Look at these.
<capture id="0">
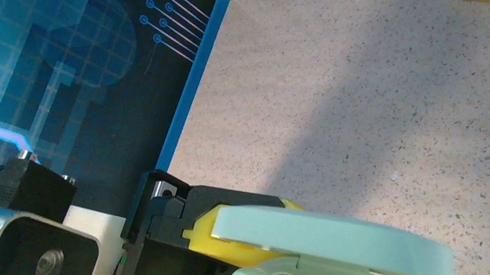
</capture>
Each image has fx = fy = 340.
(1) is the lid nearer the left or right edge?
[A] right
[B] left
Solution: A
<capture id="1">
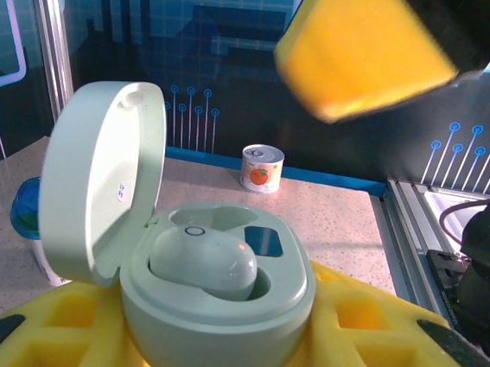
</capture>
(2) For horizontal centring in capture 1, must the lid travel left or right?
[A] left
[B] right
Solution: B
